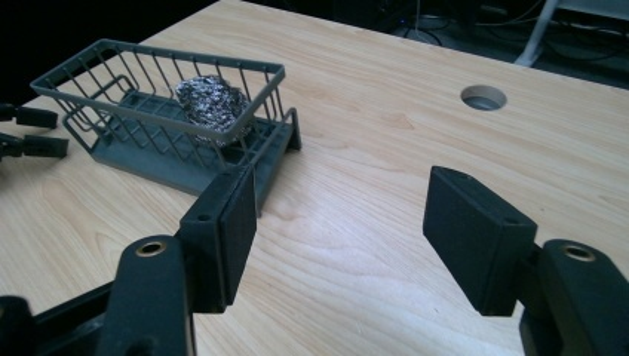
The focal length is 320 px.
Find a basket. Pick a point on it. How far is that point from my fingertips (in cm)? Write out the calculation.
Where the fingertips would meet: pixel (339, 196), depth ≈ 11.2 cm
Basket: pixel (123, 128), depth ≈ 36.5 cm
Forward = object depth − fingertip depth = 36.5 − 11.2 = 25.3 cm
Right of the fingertips ≈ -22.5 cm
Down from the fingertips ≈ -6.3 cm
Distance = √(forward² + right² + down²) = √(25.3² + (-22.5)² + (-6.3)²) = 34.4 cm
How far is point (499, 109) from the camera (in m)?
0.38
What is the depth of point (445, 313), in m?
0.23
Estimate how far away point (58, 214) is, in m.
0.33
